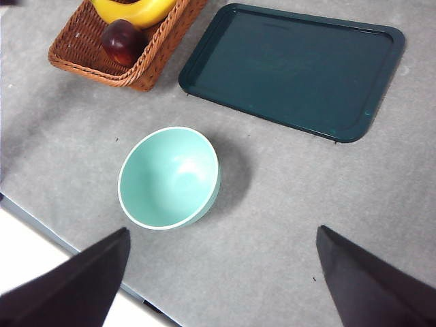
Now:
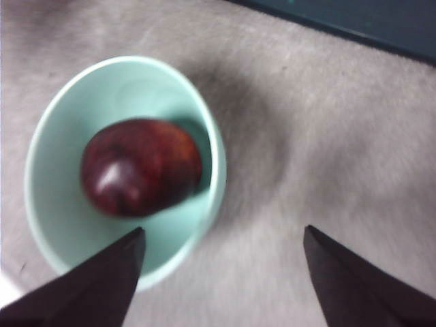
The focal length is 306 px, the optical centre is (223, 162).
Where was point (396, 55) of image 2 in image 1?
[298, 130]
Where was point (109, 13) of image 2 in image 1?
[155, 108]
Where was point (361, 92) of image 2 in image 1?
[284, 146]
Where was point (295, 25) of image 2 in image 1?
[253, 116]
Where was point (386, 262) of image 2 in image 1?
[297, 222]
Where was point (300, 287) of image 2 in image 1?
[257, 240]
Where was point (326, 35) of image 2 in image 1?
[268, 121]
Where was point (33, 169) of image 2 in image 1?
[125, 177]
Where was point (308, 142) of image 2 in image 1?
[260, 169]
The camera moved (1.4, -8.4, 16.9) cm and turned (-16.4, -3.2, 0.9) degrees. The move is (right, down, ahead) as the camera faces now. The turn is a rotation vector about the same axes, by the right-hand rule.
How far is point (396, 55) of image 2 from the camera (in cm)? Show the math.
Same point in image 1: (298, 130)
Lens distortion: small
Corrected for the turn = (298, 130) rotated by (16.4, 3.2, -0.9) degrees = (322, 33)
Parallax in x = 322 - 396 = -74 px
Pixels from centre = 322 - 223 = 99 px
Depth = (focal length × move right - pixels from centre × move ahead) / parallax = (306 × 1.4 - 99 × 16.9) / (-74) = (428.4 - 1673.1) / (-74) = -1244.7 / (-74) = 16.8 cm
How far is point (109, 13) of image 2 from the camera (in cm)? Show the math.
Same point in image 1: (155, 108)
Lens distortion: small
Corrected for the turn = (155, 108) rotated by (16.4, 3.2, -0.9) degrees = (165, 12)
Parallax in x = 165 - 109 = 56 px
Pixels from centre = 165 - 223 = -58 px
Depth = (focal length × move right - pixels from centre × move ahead) / parallax = (306 × 1.4 - (-58) × 16.9) / 56 = (428.4 - (-980.2)) / 56 = 1408.6 / 56 = 25.2 cm
